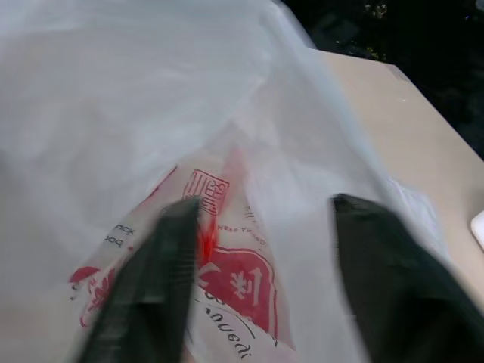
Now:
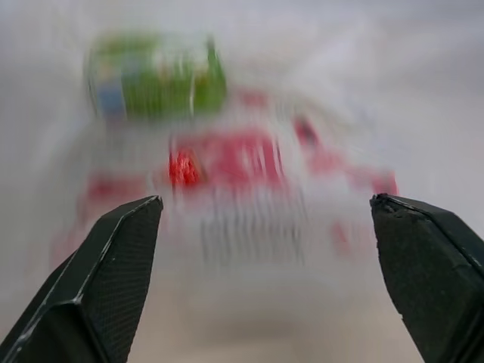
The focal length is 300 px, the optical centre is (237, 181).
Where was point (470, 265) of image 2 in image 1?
on the gripper
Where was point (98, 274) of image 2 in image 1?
on the gripper
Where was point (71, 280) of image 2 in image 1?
on the gripper
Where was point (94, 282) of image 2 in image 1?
on the gripper
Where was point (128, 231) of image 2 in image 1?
on the gripper
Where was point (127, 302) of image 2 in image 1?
on the gripper
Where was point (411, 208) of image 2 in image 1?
on the gripper
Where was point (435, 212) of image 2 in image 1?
on the gripper
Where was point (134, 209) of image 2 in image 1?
on the gripper
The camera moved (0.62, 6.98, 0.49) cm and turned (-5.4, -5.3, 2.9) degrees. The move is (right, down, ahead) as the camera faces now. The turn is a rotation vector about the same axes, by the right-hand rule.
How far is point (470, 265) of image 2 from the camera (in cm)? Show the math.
Same point in image 1: it moves with the camera, so can't triangulate
Depth by eye: about 6.0 cm
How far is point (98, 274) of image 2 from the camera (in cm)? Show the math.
Same point in image 1: it moves with the camera, so can't triangulate
Depth by eye: about 6.1 cm
